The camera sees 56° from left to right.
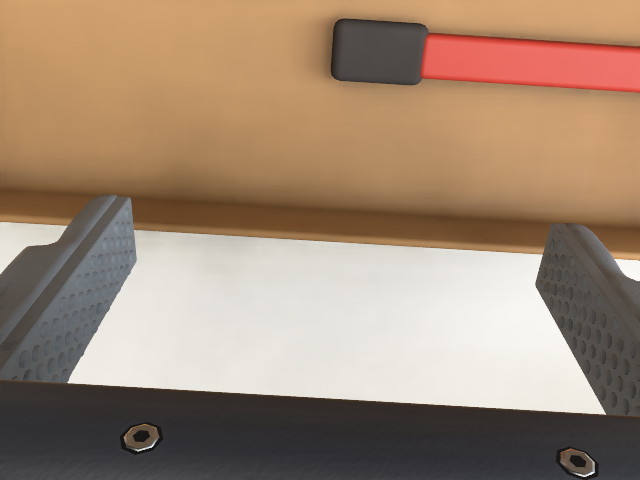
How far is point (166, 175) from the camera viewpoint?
0.202 meters

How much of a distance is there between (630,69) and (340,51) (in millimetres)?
86

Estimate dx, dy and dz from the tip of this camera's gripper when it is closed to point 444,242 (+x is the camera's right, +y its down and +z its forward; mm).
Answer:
(34, 0, 24)

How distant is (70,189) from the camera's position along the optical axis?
202 mm

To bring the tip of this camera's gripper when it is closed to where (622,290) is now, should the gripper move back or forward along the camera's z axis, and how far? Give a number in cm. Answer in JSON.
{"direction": "back", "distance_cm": 3.5}

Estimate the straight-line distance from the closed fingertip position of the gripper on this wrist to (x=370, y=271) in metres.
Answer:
0.061

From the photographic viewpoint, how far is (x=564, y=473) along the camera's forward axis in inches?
2.69

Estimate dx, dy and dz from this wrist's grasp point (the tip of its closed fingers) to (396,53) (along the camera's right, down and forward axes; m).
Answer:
(0.017, -0.055, 0.013)

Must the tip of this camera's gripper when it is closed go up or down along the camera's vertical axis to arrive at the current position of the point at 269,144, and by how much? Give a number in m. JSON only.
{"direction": "up", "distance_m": 0.032}

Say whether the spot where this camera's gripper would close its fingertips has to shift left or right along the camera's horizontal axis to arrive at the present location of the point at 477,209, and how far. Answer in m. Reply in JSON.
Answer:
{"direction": "right", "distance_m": 0.048}

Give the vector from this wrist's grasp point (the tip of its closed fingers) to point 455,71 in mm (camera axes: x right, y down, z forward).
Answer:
(35, -50, 15)

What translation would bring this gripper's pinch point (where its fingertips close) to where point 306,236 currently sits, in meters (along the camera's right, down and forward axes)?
(-0.009, -0.002, 0.023)

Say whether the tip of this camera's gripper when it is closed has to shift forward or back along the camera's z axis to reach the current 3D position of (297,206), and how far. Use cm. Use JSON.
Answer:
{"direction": "forward", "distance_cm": 3.9}

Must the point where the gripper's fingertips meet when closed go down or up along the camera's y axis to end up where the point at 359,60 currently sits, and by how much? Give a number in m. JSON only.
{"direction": "up", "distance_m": 0.053}

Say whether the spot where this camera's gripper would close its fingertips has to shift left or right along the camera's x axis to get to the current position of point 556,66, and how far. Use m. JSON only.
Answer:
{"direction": "right", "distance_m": 0.065}

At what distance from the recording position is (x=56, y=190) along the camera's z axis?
0.661 ft

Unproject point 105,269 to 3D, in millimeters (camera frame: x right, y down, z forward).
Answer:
(-51, 7, 142)

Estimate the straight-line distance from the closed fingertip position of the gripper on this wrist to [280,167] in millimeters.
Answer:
47

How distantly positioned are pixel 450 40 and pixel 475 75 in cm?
1.3
